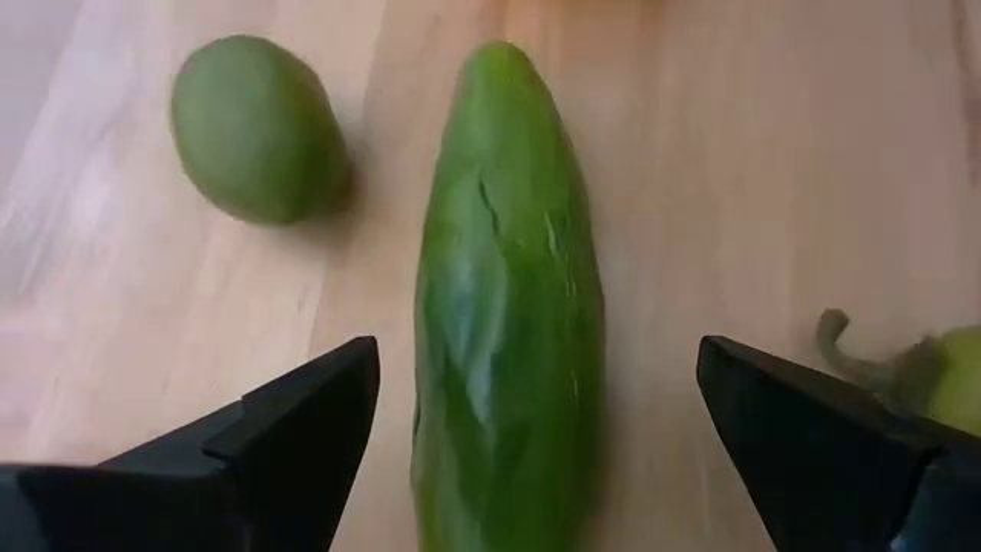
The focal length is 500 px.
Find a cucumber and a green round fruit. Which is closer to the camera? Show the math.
Cucumber: at (509, 292), depth ≈ 10.8 cm
Green round fruit: at (256, 132), depth ≈ 13.3 cm
Compare the depths: 10.8 < 13.3
Closer: cucumber
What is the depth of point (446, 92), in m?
0.173
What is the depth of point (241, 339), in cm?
15.9
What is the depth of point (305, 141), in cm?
14.0
